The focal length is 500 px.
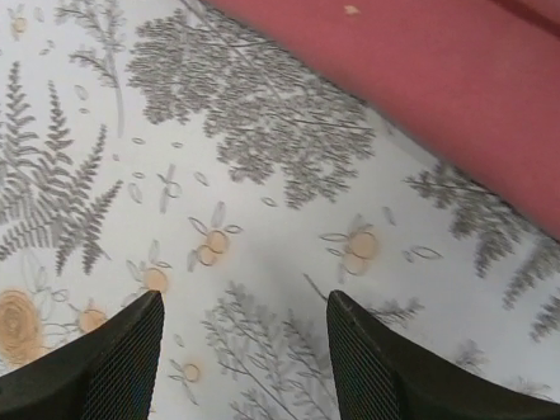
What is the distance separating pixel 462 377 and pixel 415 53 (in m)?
0.117

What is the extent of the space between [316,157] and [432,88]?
0.047 meters

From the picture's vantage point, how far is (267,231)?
0.197 metres

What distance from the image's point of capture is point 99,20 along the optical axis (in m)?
0.234

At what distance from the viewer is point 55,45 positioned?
9.65 inches

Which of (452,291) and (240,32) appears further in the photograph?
(240,32)

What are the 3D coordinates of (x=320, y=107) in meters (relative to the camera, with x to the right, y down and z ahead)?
(0.015, -0.038, 0.190)

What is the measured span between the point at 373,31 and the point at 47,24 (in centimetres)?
16.9

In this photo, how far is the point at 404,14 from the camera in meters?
0.172

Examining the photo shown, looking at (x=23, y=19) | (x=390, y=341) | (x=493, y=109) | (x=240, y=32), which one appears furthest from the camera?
(x=23, y=19)

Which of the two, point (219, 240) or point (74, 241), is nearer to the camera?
point (219, 240)

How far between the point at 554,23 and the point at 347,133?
70mm

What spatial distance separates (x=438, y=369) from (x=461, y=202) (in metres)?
0.094

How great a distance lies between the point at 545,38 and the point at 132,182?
0.166 meters

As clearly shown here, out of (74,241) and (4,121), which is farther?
(4,121)

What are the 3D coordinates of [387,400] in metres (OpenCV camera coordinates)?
(0.019, 0.033, 0.086)

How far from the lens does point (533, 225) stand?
0.162m

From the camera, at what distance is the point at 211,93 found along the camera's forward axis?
20.9 cm

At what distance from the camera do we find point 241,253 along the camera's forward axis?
20.2cm

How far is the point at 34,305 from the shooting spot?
0.248 m

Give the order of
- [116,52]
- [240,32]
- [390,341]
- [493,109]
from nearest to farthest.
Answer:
[390,341], [493,109], [240,32], [116,52]

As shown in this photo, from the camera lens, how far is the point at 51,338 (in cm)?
24.3

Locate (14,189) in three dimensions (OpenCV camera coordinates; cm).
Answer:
(-14.0, -1.1, 25.5)
